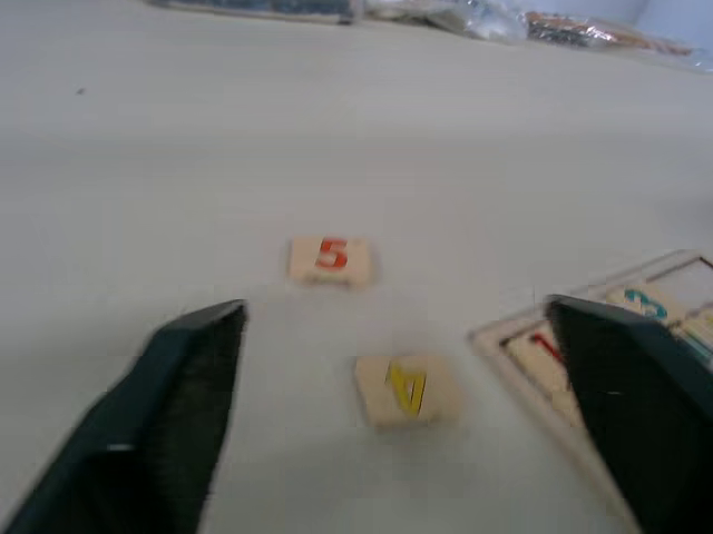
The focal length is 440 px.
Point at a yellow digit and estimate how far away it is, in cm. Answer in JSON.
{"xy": [409, 384], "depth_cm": 15.7}
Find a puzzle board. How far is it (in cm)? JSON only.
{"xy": [670, 289], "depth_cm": 23.2}
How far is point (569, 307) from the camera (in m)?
0.092
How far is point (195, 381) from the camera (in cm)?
7.0
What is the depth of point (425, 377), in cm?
16.1
